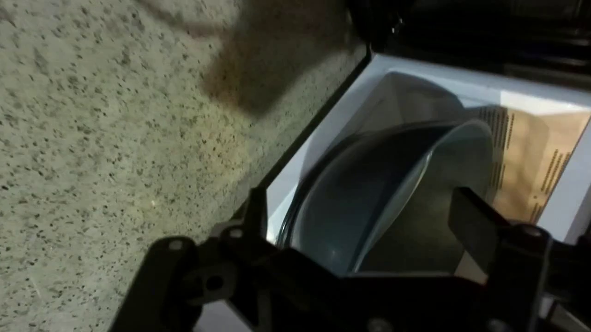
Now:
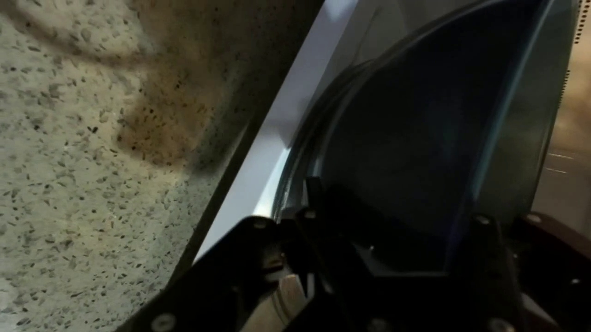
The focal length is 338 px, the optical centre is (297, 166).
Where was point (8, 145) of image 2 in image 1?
[167, 141]
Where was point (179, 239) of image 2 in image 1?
[224, 217]
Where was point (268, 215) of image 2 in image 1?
[285, 213]
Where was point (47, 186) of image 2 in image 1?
[174, 167]
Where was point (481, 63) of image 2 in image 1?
[410, 156]
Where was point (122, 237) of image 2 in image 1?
[197, 206]
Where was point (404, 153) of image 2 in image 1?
[367, 190]
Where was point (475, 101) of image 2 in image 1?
[403, 172]
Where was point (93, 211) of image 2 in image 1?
[189, 186]
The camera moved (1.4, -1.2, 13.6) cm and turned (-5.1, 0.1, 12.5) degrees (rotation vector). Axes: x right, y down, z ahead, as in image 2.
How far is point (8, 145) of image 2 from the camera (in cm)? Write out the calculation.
In image 1: (167, 141)
Lens distortion: small
Corrected for the turn = (167, 141) rotated by (5.1, -0.1, -12.5) degrees = (160, 140)
Disparity in x = 160 − 8 = 152 px
Pixels from centre = 160 − 297 = -137 px
Depth = (focal length × move right − pixels from centre × move ahead) ÷ disparity = (338 × 1.4 − (-137) × 13.6) ÷ 152 = (473.2 − (-1863.2)) ÷ 152 = 2336.4 ÷ 152 = 15.4 cm
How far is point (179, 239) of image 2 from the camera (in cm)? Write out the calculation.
In image 1: (224, 217)
Lens distortion: small
Corrected for the turn = (224, 217) rotated by (5.1, -0.1, -12.5) degrees = (234, 201)
Disparity in x = 234 − 179 = 55 px
Pixels from centre = 234 − 297 = -63 px
Depth = (focal length × move right − pixels from centre × move ahead) ÷ disparity = (338 × 1.4 − (-63) × 13.6) ÷ 55 = (473.2 − (-856.8)) ÷ 55 = 1330 ÷ 55 = 24.2 cm
